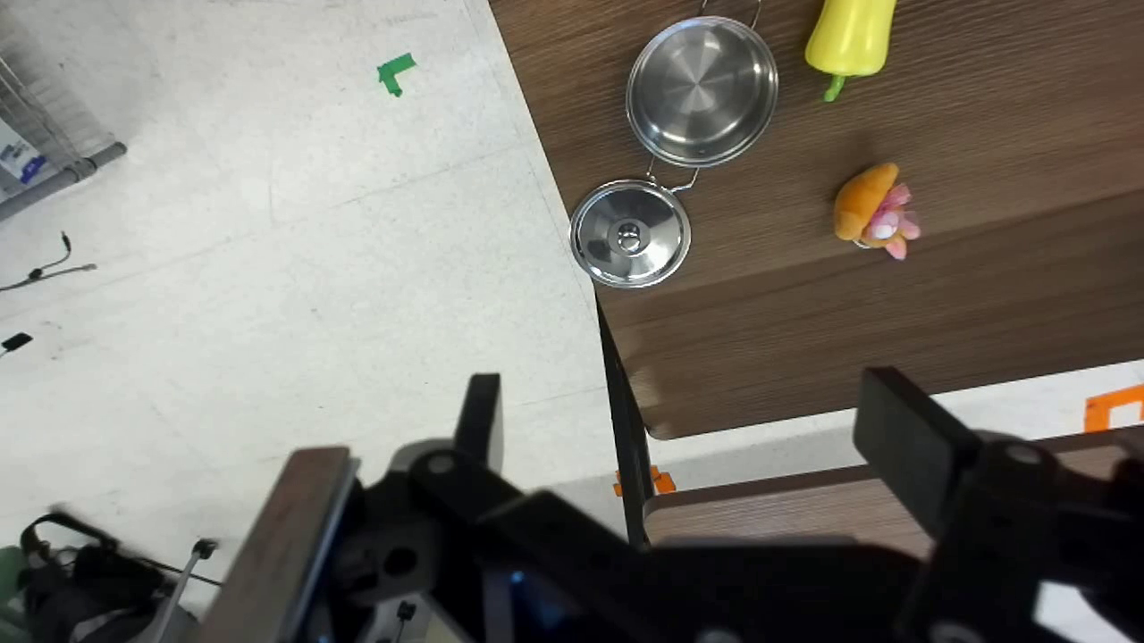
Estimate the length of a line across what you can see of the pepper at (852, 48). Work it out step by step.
Real span ≈ 5.0 cm
Opposite edges: (809, 41), (886, 54)
Apparent span = √((886 − 809)² + (54 − 41)²) = 78 px
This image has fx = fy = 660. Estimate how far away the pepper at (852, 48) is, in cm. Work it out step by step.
Depth = focal length × real span / apparent span = 660 × 5.0 / 78 = 42.3 cm
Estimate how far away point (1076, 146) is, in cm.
46.7
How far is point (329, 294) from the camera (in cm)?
152.4
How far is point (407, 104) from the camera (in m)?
1.25
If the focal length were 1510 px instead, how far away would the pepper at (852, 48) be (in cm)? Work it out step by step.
Depth = focal length × real span / apparent span = 1510 × 5.0 / 78 = 96.8 cm
